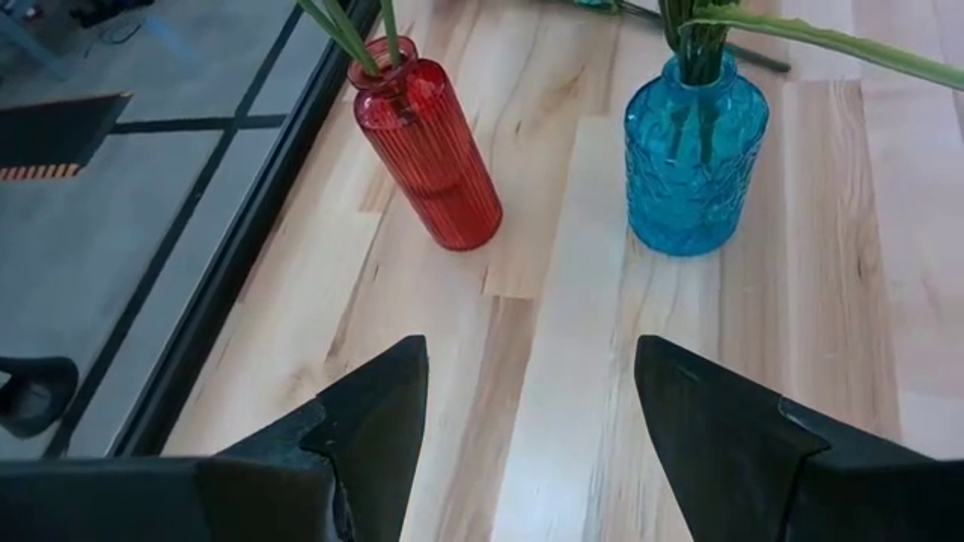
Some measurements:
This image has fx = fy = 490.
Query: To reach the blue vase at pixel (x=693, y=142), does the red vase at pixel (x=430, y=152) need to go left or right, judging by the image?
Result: Right
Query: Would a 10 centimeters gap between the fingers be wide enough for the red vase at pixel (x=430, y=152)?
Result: Yes
